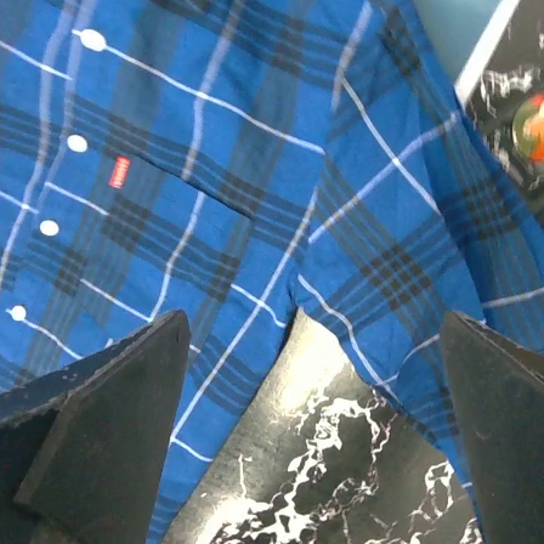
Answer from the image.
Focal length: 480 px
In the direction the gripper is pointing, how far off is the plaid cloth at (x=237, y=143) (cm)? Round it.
Around 21 cm to go.

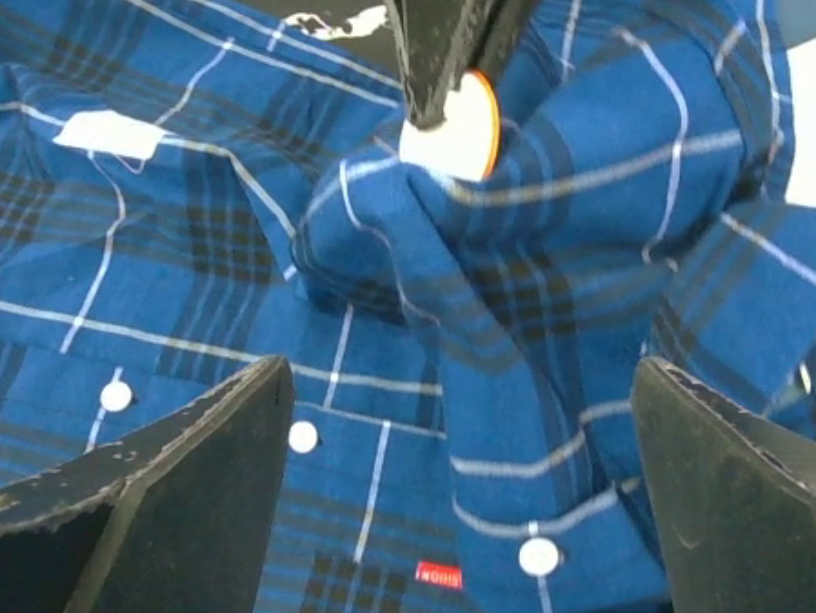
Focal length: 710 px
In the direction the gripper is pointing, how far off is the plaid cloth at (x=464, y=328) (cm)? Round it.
Around 5 cm to go.

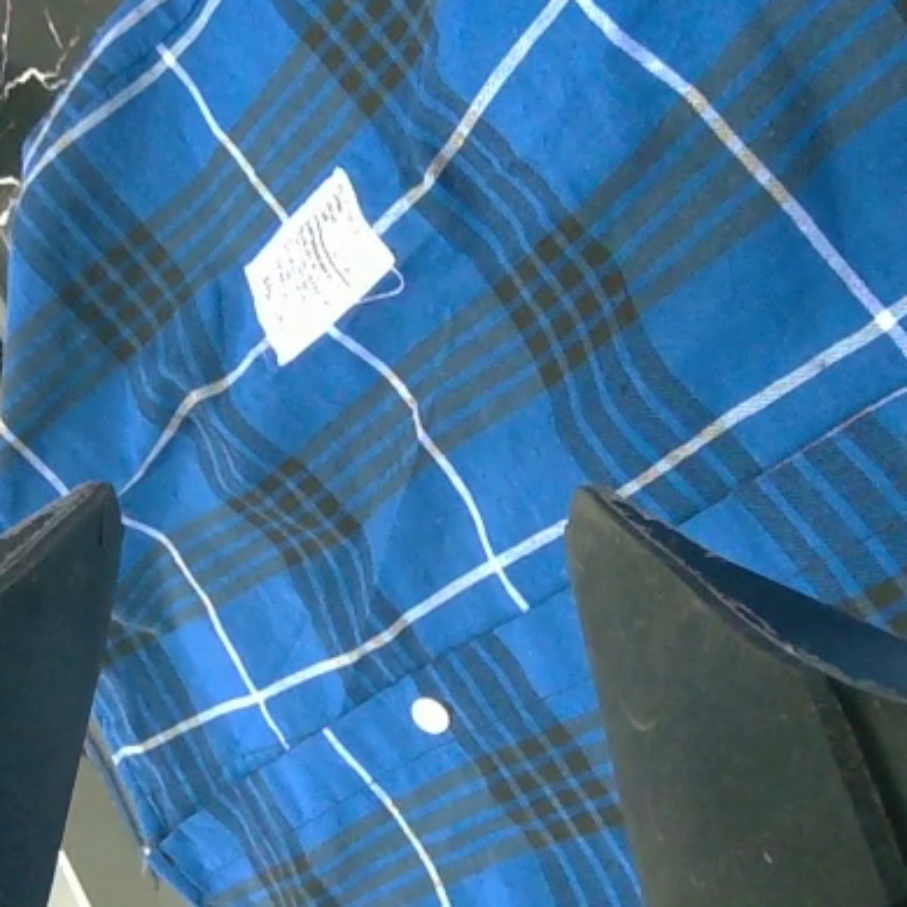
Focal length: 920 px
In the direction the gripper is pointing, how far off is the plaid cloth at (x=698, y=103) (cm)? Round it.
Around 10 cm to go.

